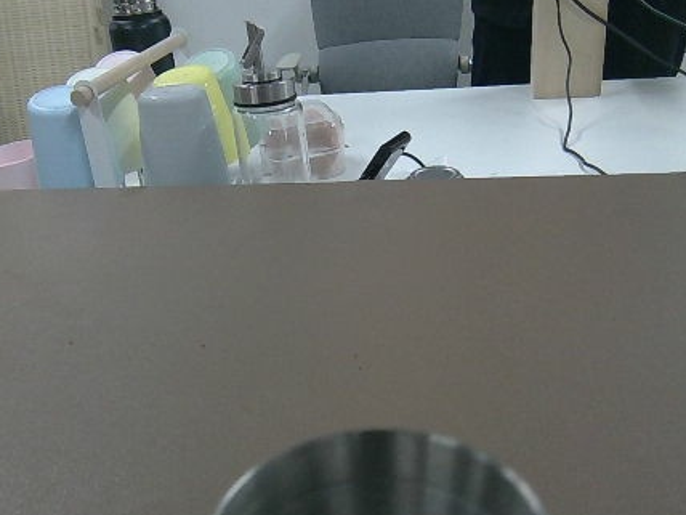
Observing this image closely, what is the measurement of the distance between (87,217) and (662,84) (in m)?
0.896

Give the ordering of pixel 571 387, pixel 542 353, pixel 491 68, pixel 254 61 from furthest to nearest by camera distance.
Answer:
pixel 491 68 → pixel 254 61 → pixel 542 353 → pixel 571 387

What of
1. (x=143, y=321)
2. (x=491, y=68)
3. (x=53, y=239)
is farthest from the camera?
(x=491, y=68)

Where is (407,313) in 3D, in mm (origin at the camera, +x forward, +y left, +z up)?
(384, -34, -29)

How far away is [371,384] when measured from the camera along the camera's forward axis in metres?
0.330

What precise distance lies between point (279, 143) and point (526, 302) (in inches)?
11.91

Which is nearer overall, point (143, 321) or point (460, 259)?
point (143, 321)

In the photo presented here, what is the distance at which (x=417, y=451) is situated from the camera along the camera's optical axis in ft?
0.565

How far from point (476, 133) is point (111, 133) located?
1.668ft

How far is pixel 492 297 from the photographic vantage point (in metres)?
0.390

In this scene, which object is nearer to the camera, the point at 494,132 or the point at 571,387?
the point at 571,387

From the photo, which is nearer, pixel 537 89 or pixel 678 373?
pixel 678 373

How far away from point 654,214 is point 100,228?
1.207ft

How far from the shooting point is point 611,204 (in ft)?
1.591

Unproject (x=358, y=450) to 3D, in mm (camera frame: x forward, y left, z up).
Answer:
(172, -4, -45)

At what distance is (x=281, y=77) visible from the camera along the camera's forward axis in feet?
2.016

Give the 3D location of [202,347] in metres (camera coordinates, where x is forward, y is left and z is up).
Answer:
(0.370, 0.070, -0.045)

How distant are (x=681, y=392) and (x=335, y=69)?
1990 mm

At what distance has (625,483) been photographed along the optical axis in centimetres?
26.3

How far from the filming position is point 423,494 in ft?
0.567

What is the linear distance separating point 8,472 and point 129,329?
4.36 inches

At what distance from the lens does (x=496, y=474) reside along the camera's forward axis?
168 mm

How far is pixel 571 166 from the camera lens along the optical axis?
2.787ft
